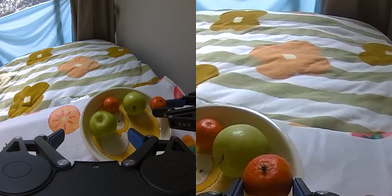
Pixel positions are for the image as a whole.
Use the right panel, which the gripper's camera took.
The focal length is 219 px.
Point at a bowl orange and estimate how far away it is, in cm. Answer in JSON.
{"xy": [206, 133], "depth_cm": 23.5}
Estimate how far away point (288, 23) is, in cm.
93.0
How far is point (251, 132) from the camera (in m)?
0.203
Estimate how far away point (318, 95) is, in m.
0.600
